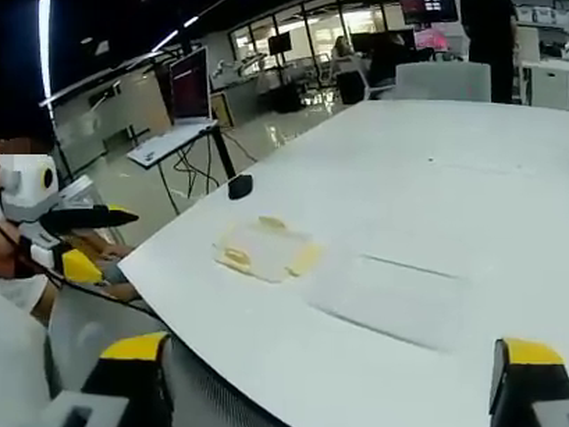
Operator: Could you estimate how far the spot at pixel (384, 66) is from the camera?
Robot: 2.429 meters
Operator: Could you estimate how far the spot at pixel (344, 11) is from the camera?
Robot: 4.652 meters
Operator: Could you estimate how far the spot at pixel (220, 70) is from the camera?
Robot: 5.233 meters
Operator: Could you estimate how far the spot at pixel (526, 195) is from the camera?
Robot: 0.391 meters
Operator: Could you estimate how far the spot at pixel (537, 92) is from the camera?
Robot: 1.668 meters
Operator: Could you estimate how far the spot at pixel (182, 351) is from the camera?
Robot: 0.359 meters
